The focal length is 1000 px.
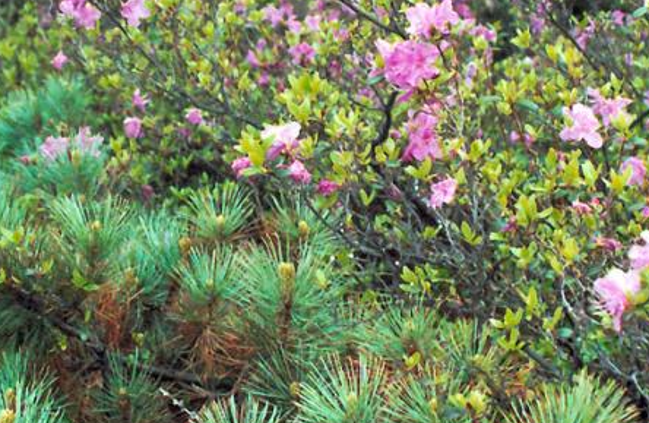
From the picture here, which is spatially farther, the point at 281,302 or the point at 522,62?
the point at 522,62

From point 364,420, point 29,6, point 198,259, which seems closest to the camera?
point 364,420

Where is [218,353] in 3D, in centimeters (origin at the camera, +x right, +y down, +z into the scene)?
(-26, 35, 251)

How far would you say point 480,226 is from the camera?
2439 mm

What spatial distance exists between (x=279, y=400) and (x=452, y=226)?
62 centimetres

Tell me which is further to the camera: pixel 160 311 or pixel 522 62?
pixel 522 62

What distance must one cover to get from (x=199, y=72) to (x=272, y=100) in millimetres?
666

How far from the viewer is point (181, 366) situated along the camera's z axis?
8.45 ft

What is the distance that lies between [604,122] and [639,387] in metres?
1.02

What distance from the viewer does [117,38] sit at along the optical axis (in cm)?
434

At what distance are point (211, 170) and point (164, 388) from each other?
70.4 inches

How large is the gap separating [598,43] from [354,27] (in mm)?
1122

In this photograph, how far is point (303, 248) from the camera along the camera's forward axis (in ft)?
8.79

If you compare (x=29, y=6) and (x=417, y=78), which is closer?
(x=417, y=78)

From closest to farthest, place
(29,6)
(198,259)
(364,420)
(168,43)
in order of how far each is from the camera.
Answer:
1. (364,420)
2. (198,259)
3. (168,43)
4. (29,6)

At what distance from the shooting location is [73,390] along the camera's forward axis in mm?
2399

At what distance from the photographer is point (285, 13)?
5049 mm

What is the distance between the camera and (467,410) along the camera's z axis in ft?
6.48

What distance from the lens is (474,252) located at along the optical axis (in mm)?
2448

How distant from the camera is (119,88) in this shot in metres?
4.13

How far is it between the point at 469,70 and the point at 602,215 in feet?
2.78

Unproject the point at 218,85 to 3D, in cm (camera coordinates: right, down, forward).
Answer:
(-35, -42, 337)

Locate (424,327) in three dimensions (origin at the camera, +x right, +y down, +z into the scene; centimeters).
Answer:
(24, 28, 239)
